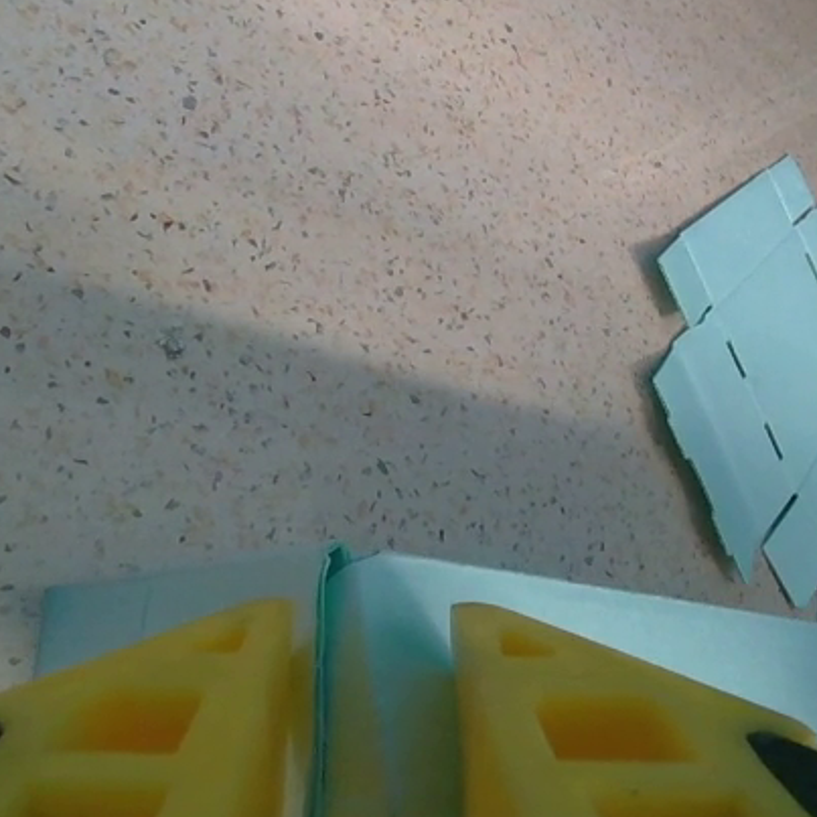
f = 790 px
As pictured, are the gripper fingers to the right or the left of the flat blanks @ 797,378?
A) right
B) left
-> B)
For moving the paper box @ 686,631 to the flat blanks @ 797,378, state the direction in the image: up or down.
A) down
B) up
-> B)
Is the paper box @ 686,631 currently to the right of your hand?
A) No
B) Yes
-> B)
For the paper box @ 686,631 to reach the flat blanks @ 797,378, which depth direction relative to the camera is needed: farther or closer?
A) farther
B) closer
-> A)
